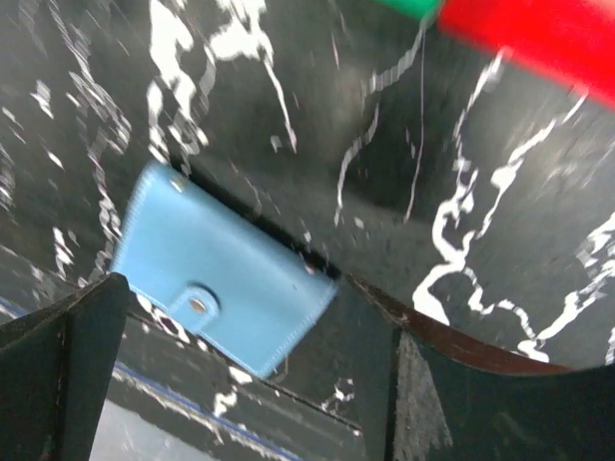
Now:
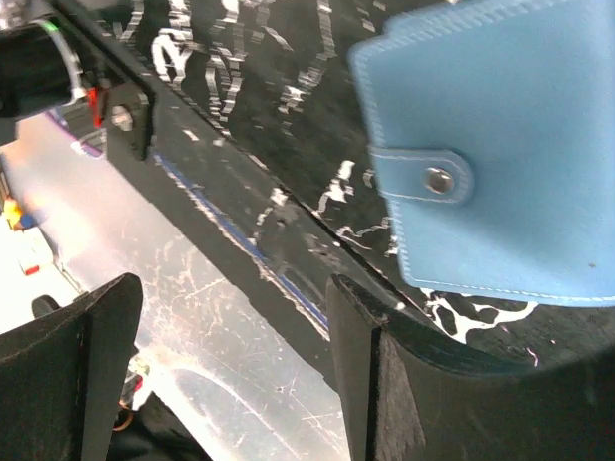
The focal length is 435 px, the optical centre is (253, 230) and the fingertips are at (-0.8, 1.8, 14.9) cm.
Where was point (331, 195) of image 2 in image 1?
[62, 258]
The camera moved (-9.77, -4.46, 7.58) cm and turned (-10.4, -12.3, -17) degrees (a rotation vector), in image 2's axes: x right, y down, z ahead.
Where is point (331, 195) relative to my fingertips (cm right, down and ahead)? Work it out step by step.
In image 1: (62, 258)
Lens distortion: small
With the camera's turn undone = (62, 258) rotated by (10.4, 12.3, 17) degrees = (174, 139)
Disparity in x = 174 - 331 = -157 px
Pixels from centre = 174 - 253 = -79 px
Depth = (focal length × move right - pixels from centre × move ahead) / disparity = (435 × (-9.77) - (-79) × 7.58) / (-157) = (-4249.95 - (-598.82)) / (-157) = -3651.13 / (-157) = 23.3 cm
Right of the camera = (x - centre x) × depth / focal length = (331 - 253) × 23.3 / 435 = 4.2 cm
Down from the camera = (y - centre y) × depth / focal length = (195 - 230) × 23.3 / 435 = -1.9 cm
From the fingertips = (right, down, depth) - fingertips = (4.2, -1.9, 23.3) - (-0.8, 1.8, 14.9) = (5.0, -3.7, 8.4) cm
Between the fingers? no
